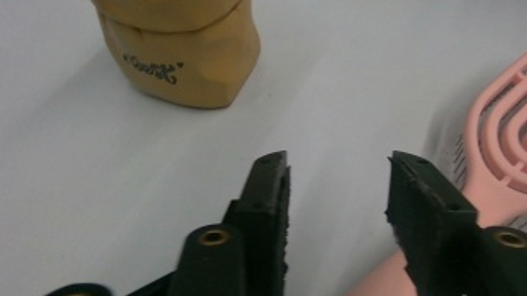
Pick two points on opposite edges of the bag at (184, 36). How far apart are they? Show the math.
Real size ≈ 8.1 cm
Endpoints: (104, 36), (257, 36)
Size in the image = 257 - 104 = 153 px
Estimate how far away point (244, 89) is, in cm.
22.3
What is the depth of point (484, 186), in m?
0.157
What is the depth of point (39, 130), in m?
0.207
